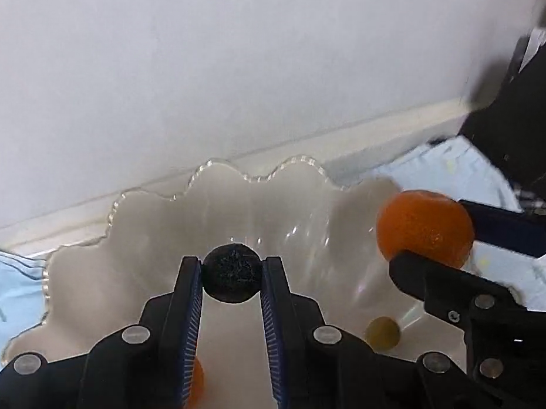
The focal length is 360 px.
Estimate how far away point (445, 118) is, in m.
0.37
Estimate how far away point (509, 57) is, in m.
0.40
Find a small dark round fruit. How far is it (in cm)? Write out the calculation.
Pixel: (231, 273)
Endpoints: (231, 243), (231, 303)
Apparent span = 303 − 243 = 60 px
Real span ≈ 2.0 cm
Depth = focal length × real span ÷ apparent span = 360 × 2.0 ÷ 60 = 12.0 cm
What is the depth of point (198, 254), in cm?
24.1
